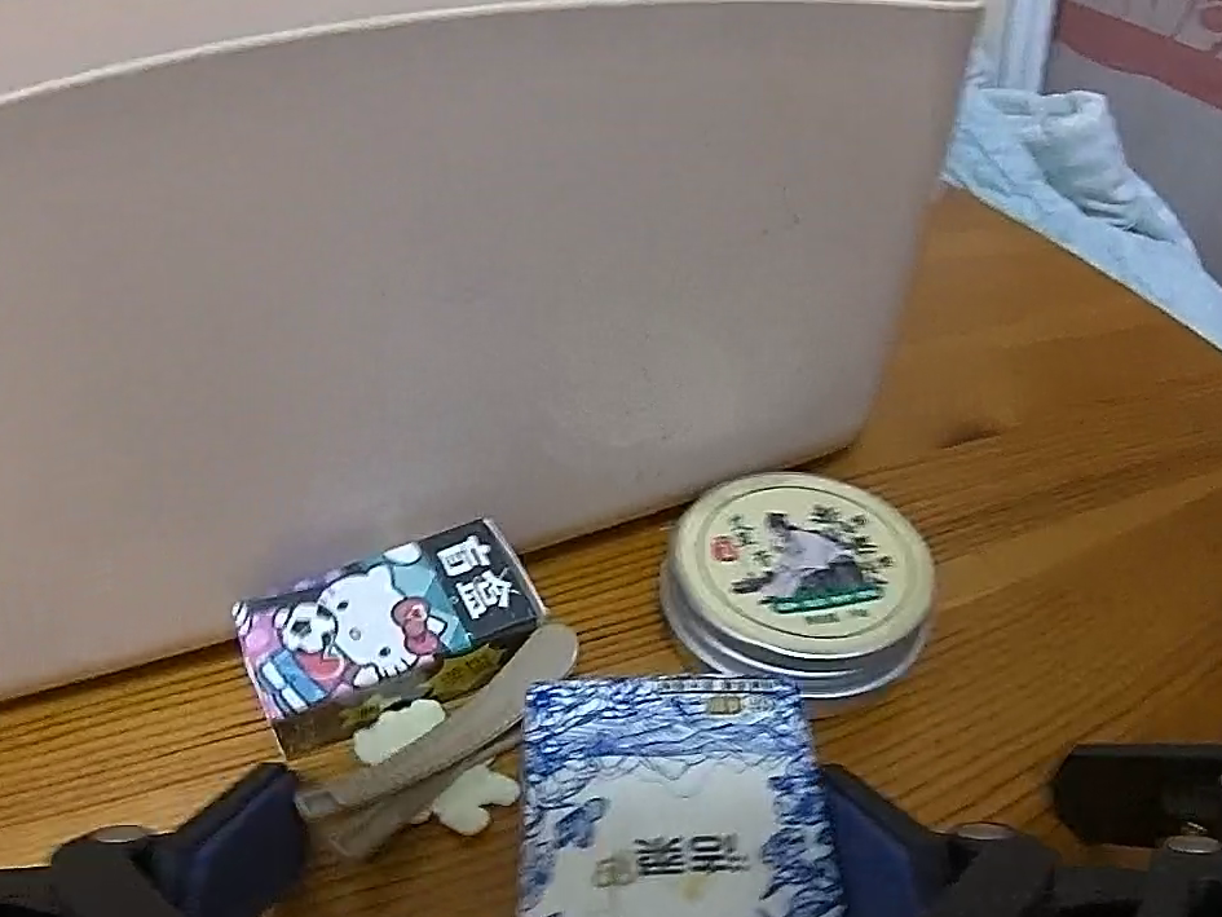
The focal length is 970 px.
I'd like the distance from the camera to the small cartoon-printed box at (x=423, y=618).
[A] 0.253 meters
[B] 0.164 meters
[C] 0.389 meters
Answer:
[B]
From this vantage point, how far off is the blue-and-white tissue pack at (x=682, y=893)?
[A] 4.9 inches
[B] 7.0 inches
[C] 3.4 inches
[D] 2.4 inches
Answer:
[A]
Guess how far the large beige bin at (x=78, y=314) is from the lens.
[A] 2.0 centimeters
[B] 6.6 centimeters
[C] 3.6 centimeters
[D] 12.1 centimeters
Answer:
[D]
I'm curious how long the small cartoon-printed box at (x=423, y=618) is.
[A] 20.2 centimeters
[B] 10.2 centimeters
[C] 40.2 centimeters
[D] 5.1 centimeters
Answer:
[D]
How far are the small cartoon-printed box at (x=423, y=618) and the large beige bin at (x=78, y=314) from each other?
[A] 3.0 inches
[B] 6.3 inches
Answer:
[A]
